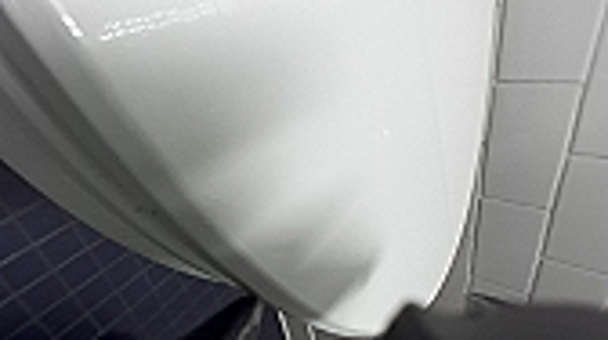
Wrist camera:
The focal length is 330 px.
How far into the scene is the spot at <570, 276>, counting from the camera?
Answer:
16.9 in
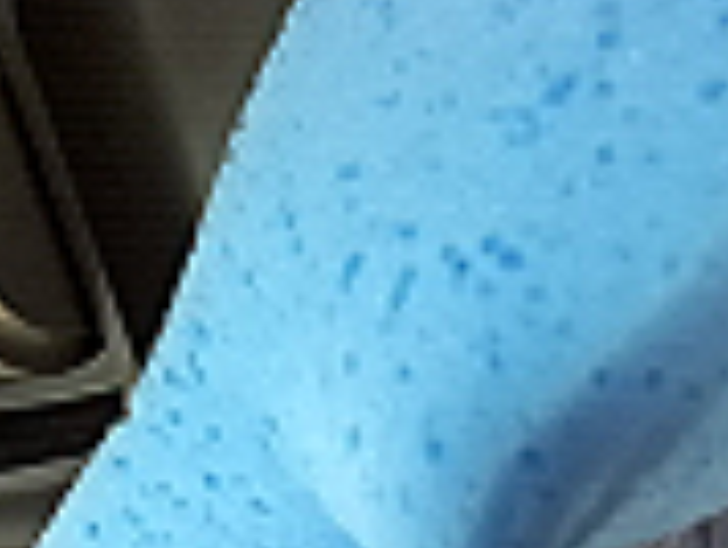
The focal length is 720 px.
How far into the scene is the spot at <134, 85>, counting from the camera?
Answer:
10.6 in
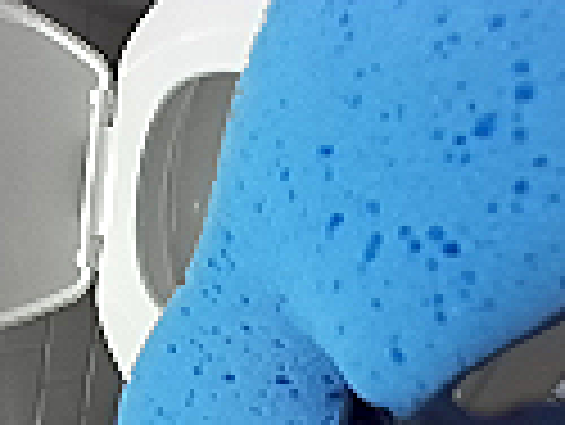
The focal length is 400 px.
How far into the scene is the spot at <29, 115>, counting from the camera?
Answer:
17.6 in
